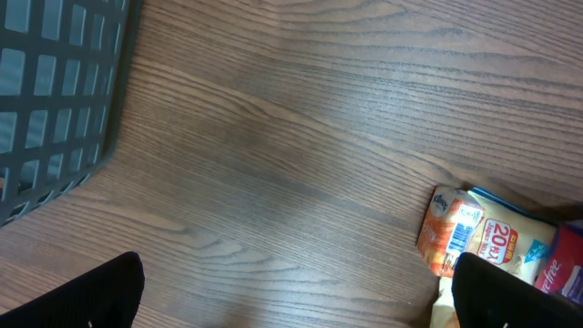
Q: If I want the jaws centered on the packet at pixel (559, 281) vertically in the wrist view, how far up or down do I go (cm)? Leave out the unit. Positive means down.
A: 12.6
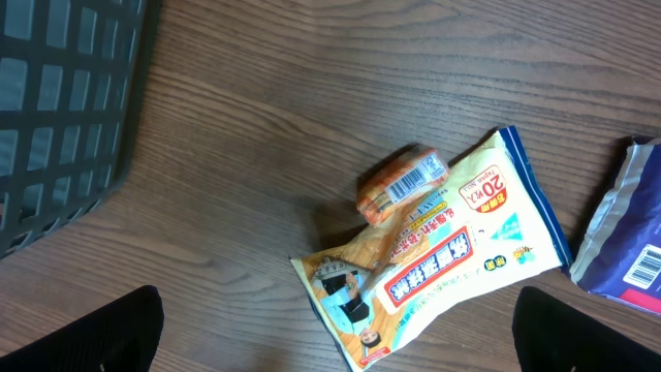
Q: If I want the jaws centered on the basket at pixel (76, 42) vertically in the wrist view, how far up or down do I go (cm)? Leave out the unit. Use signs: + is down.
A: -6.2
